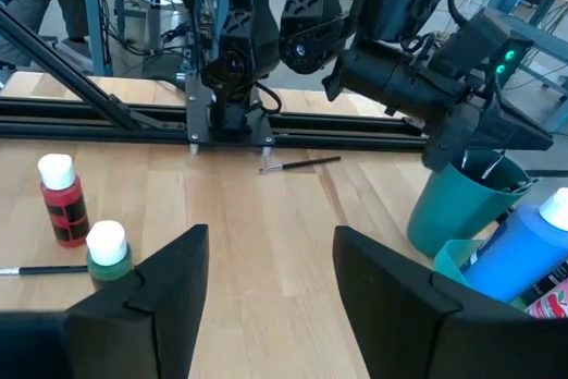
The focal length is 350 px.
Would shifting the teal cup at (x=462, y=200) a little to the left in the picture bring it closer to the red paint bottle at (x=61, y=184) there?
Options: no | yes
yes

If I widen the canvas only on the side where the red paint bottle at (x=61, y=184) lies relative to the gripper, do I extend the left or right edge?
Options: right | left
left

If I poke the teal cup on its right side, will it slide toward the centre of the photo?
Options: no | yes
yes

